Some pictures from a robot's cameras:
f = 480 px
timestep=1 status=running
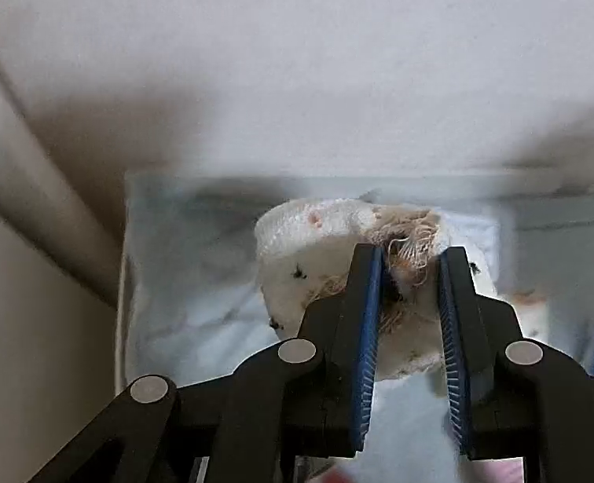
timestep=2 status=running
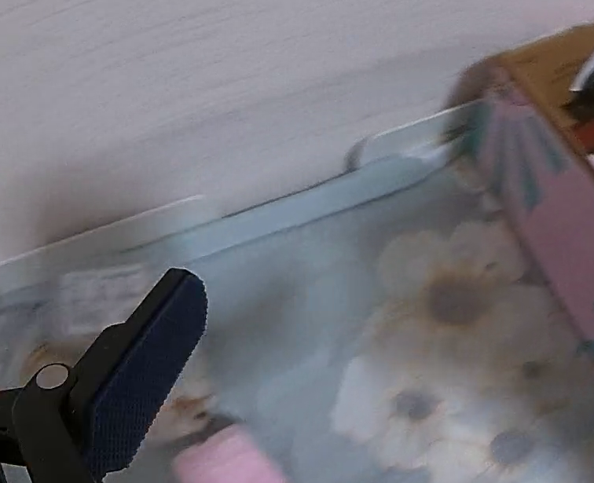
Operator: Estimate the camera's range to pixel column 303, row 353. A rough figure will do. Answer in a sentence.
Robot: I'd estimate 35 centimeters.
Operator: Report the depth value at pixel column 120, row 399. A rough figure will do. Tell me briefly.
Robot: Depth: 8 centimeters.
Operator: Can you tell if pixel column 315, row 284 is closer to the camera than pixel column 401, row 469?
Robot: No
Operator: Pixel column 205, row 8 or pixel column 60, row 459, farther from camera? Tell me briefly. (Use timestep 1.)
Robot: Pixel column 205, row 8, by depth.
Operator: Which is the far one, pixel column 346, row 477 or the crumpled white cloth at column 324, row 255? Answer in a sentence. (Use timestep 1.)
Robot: It would be pixel column 346, row 477.
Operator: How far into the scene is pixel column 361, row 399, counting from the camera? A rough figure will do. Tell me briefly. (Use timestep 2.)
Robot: Roughly 34 centimeters from the viewpoint.
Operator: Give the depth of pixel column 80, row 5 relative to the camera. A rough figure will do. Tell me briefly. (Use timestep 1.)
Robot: Maybe 17 centimeters.
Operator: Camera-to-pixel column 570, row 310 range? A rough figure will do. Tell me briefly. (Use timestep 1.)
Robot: 31 centimeters from the camera.
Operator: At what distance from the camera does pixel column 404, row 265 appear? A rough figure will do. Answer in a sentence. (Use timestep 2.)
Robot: That's 38 centimeters.
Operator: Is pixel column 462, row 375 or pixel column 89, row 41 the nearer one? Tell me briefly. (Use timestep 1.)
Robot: Pixel column 462, row 375.
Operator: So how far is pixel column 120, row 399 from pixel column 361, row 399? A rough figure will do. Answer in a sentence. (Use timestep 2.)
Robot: It comes to 28 centimeters.
